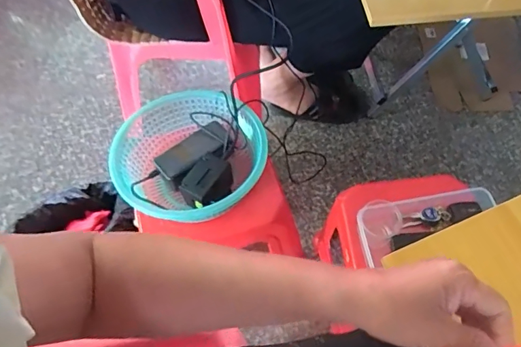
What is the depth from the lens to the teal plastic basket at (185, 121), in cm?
75.1
